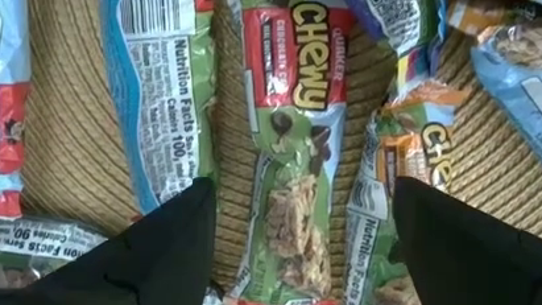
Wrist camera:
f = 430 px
(1) Can you see whether the surface at 303,177 or the surface at 487,289 is farther from the camera?
(a) the surface at 303,177
(b) the surface at 487,289
Solution: a
(2) If you measured straight from the surface at 264,251 to the surface at 81,188 with a ruler, what would you get?
(a) 5.0 cm
(b) 7.3 cm
Solution: b
(3) the depth at the surface at 197,239?
(a) 18.2 cm
(b) 8.5 cm
(c) 1.9 cm
(d) 4.0 cm
Solution: b
(4) Pick the nearer of the surface at 81,188 and the surface at 446,174.
(a) the surface at 81,188
(b) the surface at 446,174
Solution: b
(5) Find the distance between the surface at 264,251 and the camera.
(a) 7.1 cm
(b) 14.3 cm
Solution: b
(6) Tell me how far into the scene the surface at 89,75 sits, measured from the camera.
(a) 96.0 cm
(b) 14.9 cm
(c) 51.6 cm
(d) 27.7 cm
Solution: b
